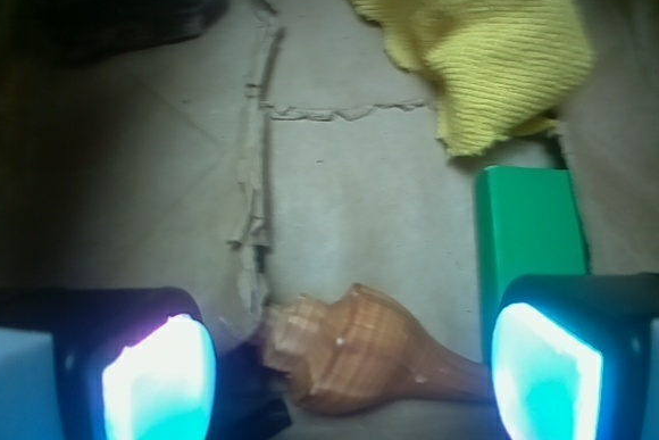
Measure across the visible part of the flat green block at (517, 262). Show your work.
Actual span ≈ 3.2 cm
Opposite edges: (478, 264), (587, 260)
Span in the image = √((587 − 478)² + (264 − 260)²) = 109 px
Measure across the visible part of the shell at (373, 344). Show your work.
Actual span ≈ 2.9 cm
Opposite edges: (368, 287), (379, 405)
Span in the image = √((379 − 368)² + (405 − 287)²) = 119 px
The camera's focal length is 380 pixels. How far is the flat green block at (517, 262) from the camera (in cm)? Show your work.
Distance = focal length × actual span ÷ span in the image = 380 × 3.2 ÷ 109 = 11.2 cm
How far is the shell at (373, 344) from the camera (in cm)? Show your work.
Distance = focal length × actual span ÷ span in the image = 380 × 2.9 ÷ 119 = 9.3 cm
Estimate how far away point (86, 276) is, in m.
0.120
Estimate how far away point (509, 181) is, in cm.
11.9
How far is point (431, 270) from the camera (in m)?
0.123
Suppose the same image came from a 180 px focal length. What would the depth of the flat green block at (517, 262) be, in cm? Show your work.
Distance = focal length × actual span ÷ span in the image = 180 × 3.2 ÷ 109 = 5.3 cm
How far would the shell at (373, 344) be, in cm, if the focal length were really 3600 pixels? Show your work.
Distance = focal length × actual span ÷ span in the image = 3600 × 2.9 ÷ 119 = 87.7 cm
